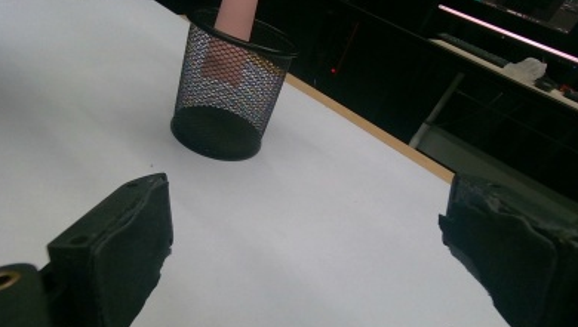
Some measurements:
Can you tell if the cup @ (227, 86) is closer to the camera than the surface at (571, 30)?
yes
